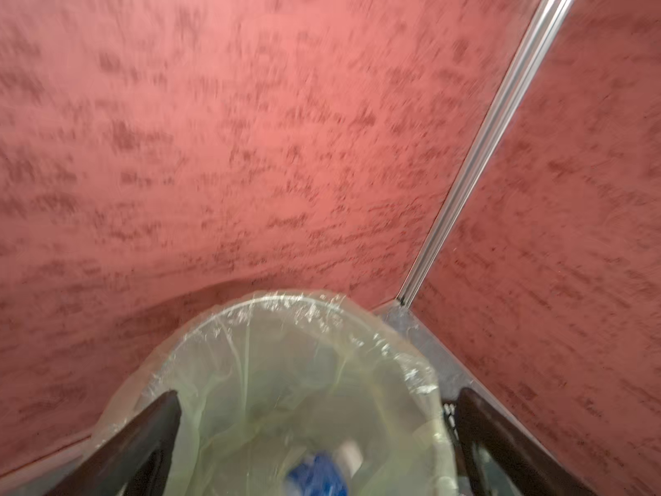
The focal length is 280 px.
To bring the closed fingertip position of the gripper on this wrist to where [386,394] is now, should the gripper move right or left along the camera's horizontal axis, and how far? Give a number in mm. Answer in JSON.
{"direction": "right", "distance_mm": 67}

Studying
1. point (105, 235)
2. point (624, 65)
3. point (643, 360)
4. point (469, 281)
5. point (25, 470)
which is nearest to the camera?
point (105, 235)

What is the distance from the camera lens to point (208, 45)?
9.09 inches

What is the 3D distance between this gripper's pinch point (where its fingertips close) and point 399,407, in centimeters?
23.8

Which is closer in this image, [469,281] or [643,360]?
[643,360]

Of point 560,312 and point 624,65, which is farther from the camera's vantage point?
point 560,312

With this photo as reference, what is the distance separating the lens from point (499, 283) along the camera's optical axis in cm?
65.6

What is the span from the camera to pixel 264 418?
0.420m

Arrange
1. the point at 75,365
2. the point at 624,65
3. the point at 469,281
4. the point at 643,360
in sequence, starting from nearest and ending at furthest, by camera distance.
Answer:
the point at 75,365, the point at 624,65, the point at 643,360, the point at 469,281

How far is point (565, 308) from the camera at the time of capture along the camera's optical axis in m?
0.565

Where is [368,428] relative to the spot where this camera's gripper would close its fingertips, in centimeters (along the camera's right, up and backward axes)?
(5.0, -15.1, -24.4)

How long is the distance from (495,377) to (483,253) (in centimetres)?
28.9

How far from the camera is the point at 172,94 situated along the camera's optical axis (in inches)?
9.27

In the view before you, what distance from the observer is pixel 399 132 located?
442 millimetres

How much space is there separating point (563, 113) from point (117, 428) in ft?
2.423

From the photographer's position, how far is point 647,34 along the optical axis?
0.429m

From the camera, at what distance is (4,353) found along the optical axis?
0.276m

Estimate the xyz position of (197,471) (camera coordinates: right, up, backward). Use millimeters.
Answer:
(-169, -265, -347)

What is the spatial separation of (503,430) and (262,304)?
0.944 ft

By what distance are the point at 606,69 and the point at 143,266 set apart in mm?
732

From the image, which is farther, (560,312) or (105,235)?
(560,312)

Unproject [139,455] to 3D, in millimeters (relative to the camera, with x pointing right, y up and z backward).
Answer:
(-50, -51, -71)

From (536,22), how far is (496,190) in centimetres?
27.7

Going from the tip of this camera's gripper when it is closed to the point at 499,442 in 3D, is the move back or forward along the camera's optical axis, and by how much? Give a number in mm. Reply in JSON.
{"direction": "back", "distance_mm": 20}

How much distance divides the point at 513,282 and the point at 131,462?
72.1 centimetres

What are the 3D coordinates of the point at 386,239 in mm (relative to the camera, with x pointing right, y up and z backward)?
(121, 18, -618)

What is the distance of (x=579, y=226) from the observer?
0.528 meters
